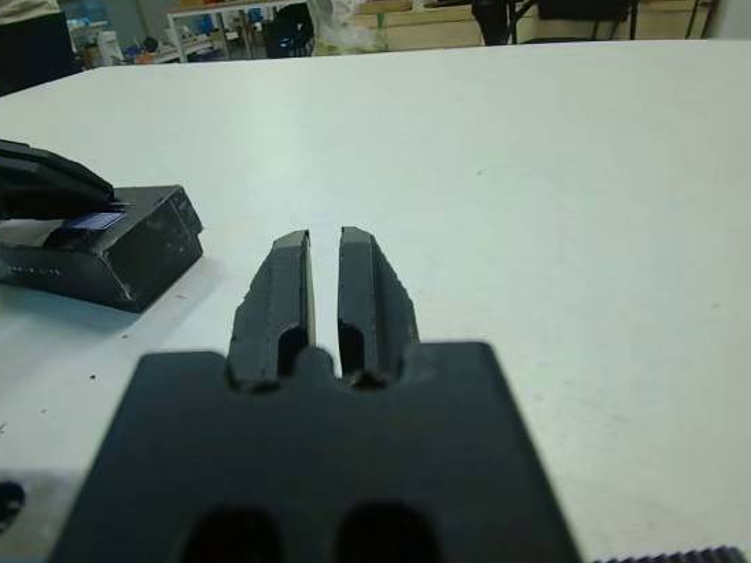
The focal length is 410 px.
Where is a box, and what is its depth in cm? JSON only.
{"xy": [99, 249], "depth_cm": 16.6}
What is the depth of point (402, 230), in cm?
21.1
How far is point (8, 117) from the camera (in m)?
0.590
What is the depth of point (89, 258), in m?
0.169
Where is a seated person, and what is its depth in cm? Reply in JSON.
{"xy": [3, 7], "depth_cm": 179.6}
